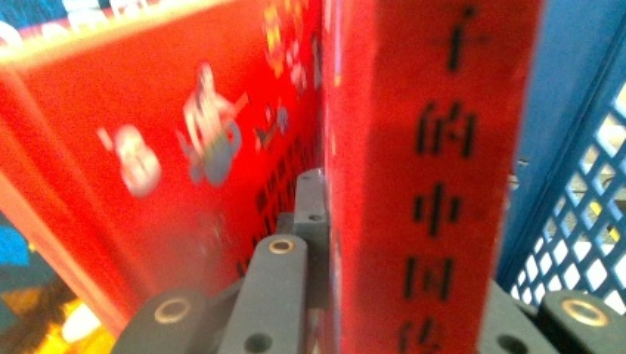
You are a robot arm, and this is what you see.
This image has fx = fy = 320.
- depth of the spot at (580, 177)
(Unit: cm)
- 17.4 centimetres
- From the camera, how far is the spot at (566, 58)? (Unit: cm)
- 16.8 centimetres
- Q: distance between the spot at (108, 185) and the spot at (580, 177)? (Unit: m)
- 0.218 metres
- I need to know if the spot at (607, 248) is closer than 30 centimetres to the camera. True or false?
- True
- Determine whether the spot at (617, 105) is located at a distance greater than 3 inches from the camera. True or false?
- True
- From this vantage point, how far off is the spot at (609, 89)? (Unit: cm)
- 15.9 centimetres
